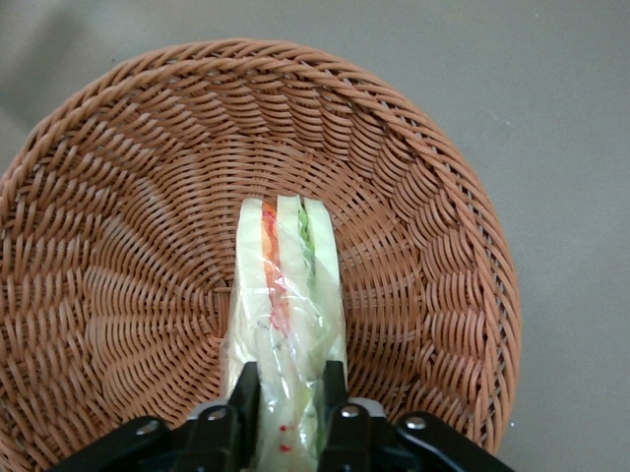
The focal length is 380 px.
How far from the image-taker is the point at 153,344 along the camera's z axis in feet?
0.793

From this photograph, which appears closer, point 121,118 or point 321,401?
point 321,401

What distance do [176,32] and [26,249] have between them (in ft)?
0.555

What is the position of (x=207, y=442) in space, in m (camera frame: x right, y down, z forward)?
(-0.029, 0.052, 0.098)

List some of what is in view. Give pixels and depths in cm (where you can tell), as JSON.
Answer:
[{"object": "clear-wrapped triangular wedge sandwich", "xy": [286, 316]}, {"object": "round reddish-brown wicker basket", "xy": [118, 196], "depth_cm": 24.9}]

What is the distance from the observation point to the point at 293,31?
0.250 meters

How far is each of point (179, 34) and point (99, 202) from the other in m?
0.126

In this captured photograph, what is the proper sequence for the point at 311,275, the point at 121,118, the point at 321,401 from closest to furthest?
the point at 321,401 → the point at 311,275 → the point at 121,118

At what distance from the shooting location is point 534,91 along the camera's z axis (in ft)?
0.765

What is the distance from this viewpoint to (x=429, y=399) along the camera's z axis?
0.209 meters

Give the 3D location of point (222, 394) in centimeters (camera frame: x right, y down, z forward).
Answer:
(-3.6, 5.8, 14.4)

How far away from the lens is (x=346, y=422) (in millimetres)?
109

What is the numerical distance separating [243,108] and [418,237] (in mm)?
126

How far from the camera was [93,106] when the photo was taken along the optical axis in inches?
7.98

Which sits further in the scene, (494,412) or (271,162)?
(271,162)

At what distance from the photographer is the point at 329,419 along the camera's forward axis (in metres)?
0.119

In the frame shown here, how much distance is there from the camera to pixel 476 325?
0.616 feet

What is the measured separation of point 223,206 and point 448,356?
6.19 inches
